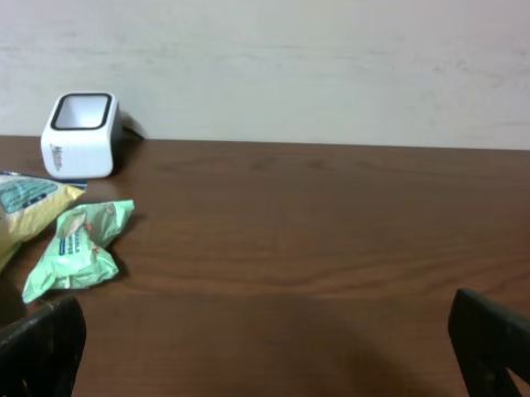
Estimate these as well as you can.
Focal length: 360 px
[request] Is the snack bag at <76, 265> to the gripper's left or to its right?
[reply] The snack bag at <76, 265>? left.
[request] If the hand keeps moving straight where it points, how far until the fingertips are level with the snack bag at <76, 265>?
[reply] Around 17.8 centimeters to go.
